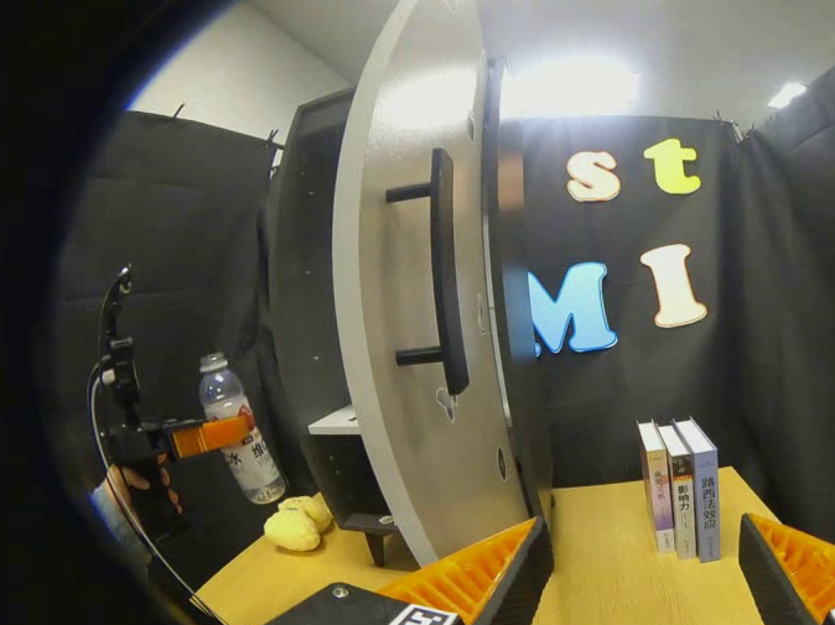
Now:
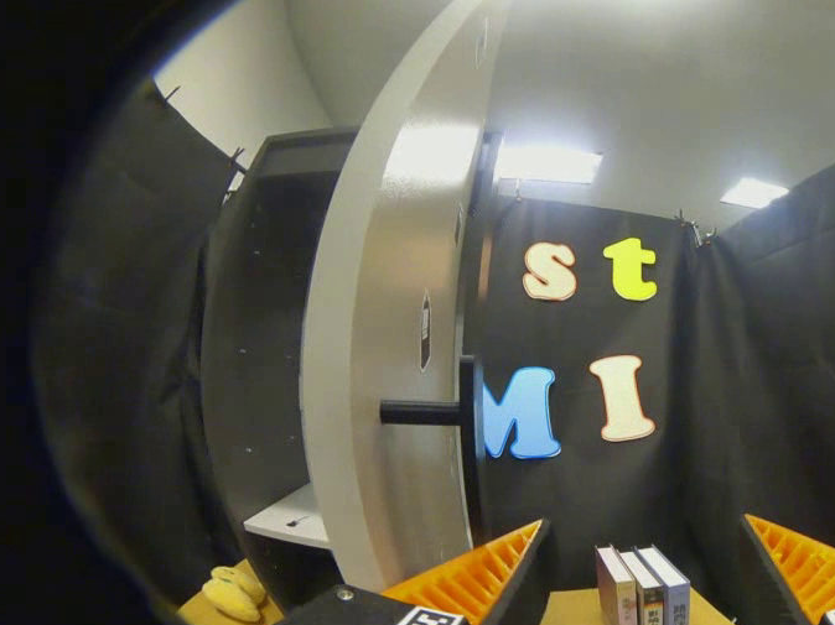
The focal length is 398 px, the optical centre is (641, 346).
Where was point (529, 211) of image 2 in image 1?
[565, 124]
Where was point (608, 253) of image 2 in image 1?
[649, 154]
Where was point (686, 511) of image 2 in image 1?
[742, 398]
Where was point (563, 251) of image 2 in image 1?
[603, 157]
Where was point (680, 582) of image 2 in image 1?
[708, 449]
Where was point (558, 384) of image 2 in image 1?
[610, 276]
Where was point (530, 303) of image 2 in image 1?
[577, 206]
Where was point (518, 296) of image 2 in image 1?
[564, 201]
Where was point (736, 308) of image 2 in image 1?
[779, 194]
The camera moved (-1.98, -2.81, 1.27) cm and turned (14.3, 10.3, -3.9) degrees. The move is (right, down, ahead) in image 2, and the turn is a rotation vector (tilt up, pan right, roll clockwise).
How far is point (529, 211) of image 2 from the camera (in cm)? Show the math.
Same point in image 1: (565, 124)
Lens distortion: too large to triangulate
Depth: about 44.5 cm
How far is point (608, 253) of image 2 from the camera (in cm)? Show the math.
Same point in image 1: (649, 154)
Lens distortion: too large to triangulate
Depth: about 46.5 cm
